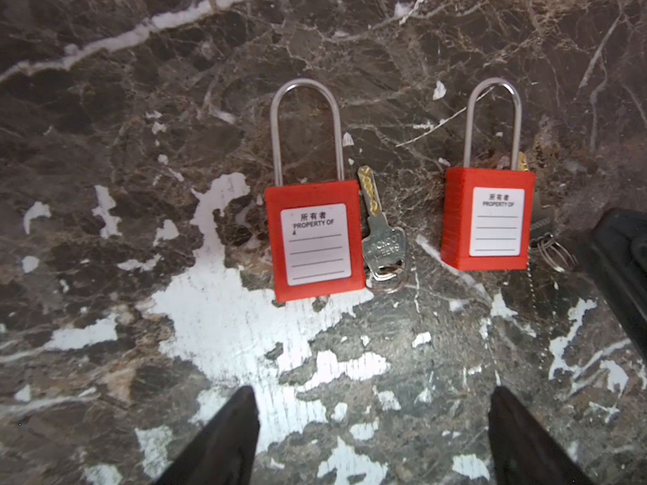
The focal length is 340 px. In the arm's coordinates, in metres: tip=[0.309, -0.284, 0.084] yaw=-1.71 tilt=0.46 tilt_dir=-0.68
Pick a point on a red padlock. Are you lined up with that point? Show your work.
Red padlock: at (313, 211)
Spot straight below the gripper: (328, 310)
Gap right in the image ≈ -0.009 m
Gap up in the image ≈ 0.047 m
Image right, in the arm's axes = (cos(yaw), sin(yaw)) = (cos(-1.71), sin(-1.71)) = (-0.139, -0.990)
Image up, in the arm's axes = (-sin(yaw), cos(yaw)) = (0.990, -0.139)
Move = gap right × image right + gap up × image up = -0.009 × (-0.139, -0.990) + 0.047 × (0.990, -0.139) = (0.048, 0.002) m
Target = tip + move = (0.309, -0.284) + (0.048, 0.002) = (0.357, -0.282) m
Distance to move = √(0.048² + 0.002²) = 0.048 m
Lined up (within 0.02 m)? 0.048 ≥ 0.02, so no
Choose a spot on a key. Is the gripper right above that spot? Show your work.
Key: at (384, 245)
Spot straight below the gripper: (328, 310)
Gap right in the image ≈ 0.027 m
Gap up in the image ≈ 0.030 m
Image right, in the arm's axes = (cos(yaw), sin(yaw)) = (cos(-1.71), sin(-1.71)) = (-0.139, -0.990)
Image up, in the arm's axes = (-sin(yaw), cos(yaw)) = (0.990, -0.139)
Move = gap right × image right + gap up × image up = 0.027 × (-0.139, -0.990) + 0.030 × (0.990, -0.139) = (0.026, -0.031) m
Target = tip + move = (0.309, -0.284) + (0.026, -0.031) = (0.335, -0.315) m
Distance to move = √(0.026² + (-0.031)²) = 0.040 m
Lined up (within 0.02 m)? 0.040 ≥ 0.02, so no
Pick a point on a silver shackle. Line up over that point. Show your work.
Silver shackle: at (293, 83)
Spot straight below the gripper: (328, 310)
Gap right in the image ≈ -0.016 m
Gap up in the image ≈ 0.097 m
Image right, in the arm's axes = (cos(yaw), sin(yaw)) = (cos(-1.71), sin(-1.71)) = (-0.139, -0.990)
Image up, in the arm's axes = (-sin(yaw), cos(yaw)) = (0.990, -0.139)
Move = gap right × image right + gap up × image up = -0.016 × (-0.139, -0.990) + 0.097 × (0.990, -0.139) = (0.098, 0.002) m
Target = tip + move = (0.309, -0.284) + (0.098, 0.002) = (0.407, -0.282) m
Distance to move = √(0.098² + 0.002²) = 0.098 m
Lined up before the move (within 0.02 m)? 0.098 ≥ 0.02, so no
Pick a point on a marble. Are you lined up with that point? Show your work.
Marble: at (101, 43)
Spot straight below the gripper: (328, 310)
Gap right in the image ≈ -0.089 m
Gap up in the image ≈ 0.111 m
Image right, in the arm's axes = (cos(yaw), sin(yaw)) = (cos(-1.71), sin(-1.71)) = (-0.139, -0.990)
Image up, in the arm's axes = (-sin(yaw), cos(yaw)) = (0.990, -0.139)
Move = gap right × image right + gap up × image up = -0.089 × (-0.139, -0.990) + 0.111 × (0.990, -0.139) = (0.122, 0.073) m
Target = tip + move = (0.309, -0.284) + (0.122, 0.073) = (0.431, -0.211) m
Distance to move = √(0.122² + 0.073²) = 0.142 m
Lined up (within 0.02 m)? 0.142 ≥ 0.02, so no
